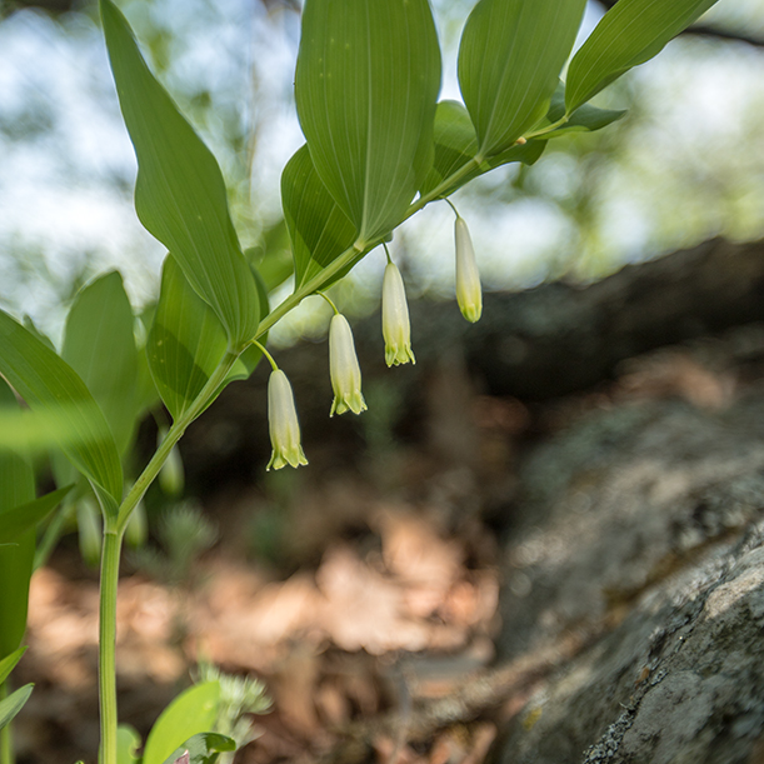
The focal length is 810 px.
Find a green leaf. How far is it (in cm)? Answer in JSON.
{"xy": [368, 68], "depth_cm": 16.4}
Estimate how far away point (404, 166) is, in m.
0.172
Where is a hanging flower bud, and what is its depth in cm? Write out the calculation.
Location: (395, 319)
Edge pixels: (390, 261), (399, 363)
Size in the image = sqrt((399 - 390)**2 + (363 - 261)**2) = 102 px
Physical size ~ 2.4 cm
Distance from the camera = focal length * physical size / size in the image = 810 * 2.4 / 102 = 19.1 cm
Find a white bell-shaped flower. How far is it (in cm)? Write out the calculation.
Location: (344, 369)
Edge pixels: (336, 311), (351, 412)
Size in the image = sqrt((351 - 336)**2 + (412 - 311)**2) = 102 px
Physical size ~ 2.3 cm
Distance from the camera = focal length * physical size / size in the image = 810 * 2.3 / 102 = 18.3 cm
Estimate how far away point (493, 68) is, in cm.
17.4
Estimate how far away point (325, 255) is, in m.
0.189
